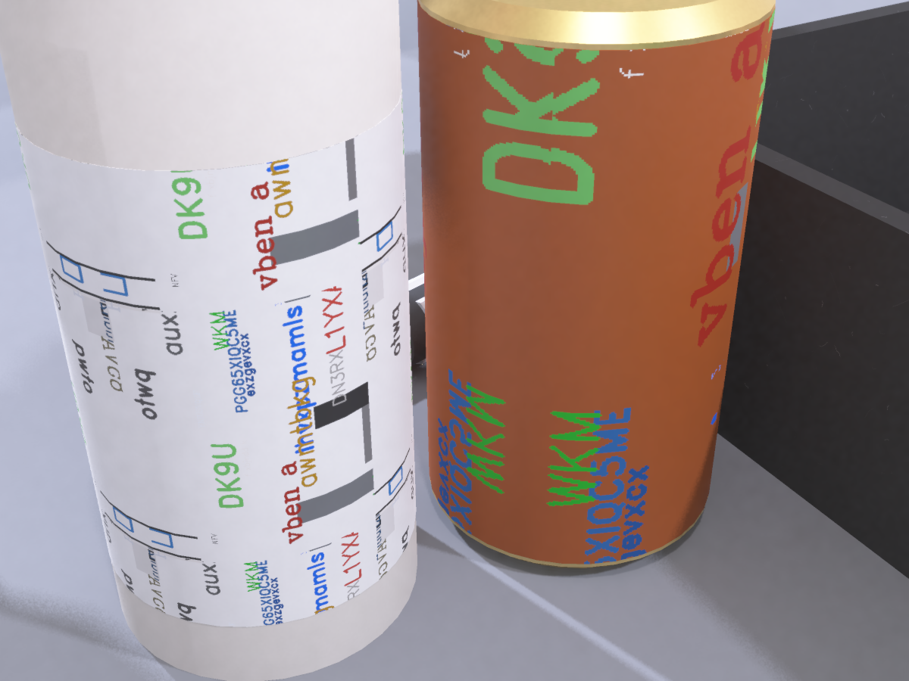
How much more distant than point (160, 508) is point (876, 573)?
=> about 4.5 centimeters
Please estimate how far point (688, 177) lies from point (815, 433).
=> about 8.8 centimeters
How far does the camera sit from point (167, 335)?
=> about 18.7 centimeters
Camera distance of point (815, 433)?
=> about 26.5 centimeters
